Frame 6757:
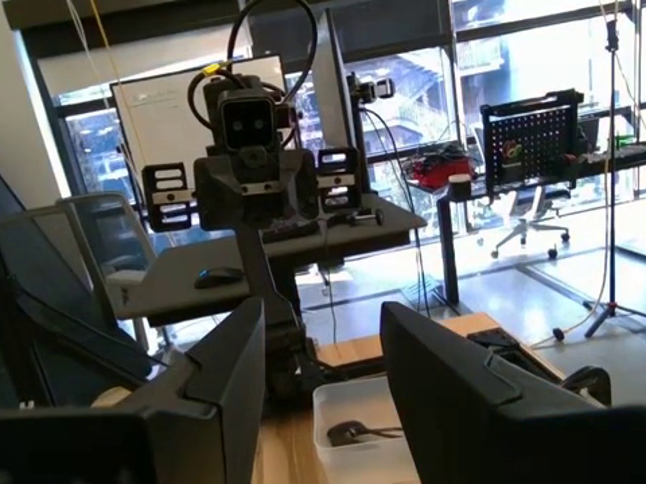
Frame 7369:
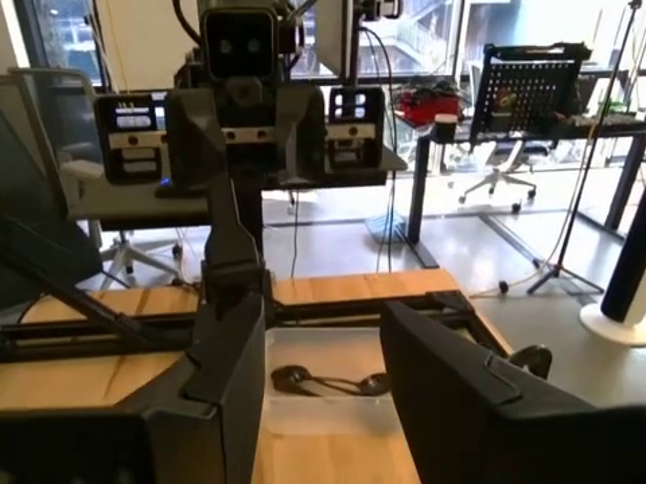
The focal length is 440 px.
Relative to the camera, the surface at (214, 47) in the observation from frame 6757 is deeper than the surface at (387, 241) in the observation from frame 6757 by 2.22 meters.
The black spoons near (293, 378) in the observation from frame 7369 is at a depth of 0.58 meters.
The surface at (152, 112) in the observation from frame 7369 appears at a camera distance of 0.29 meters.
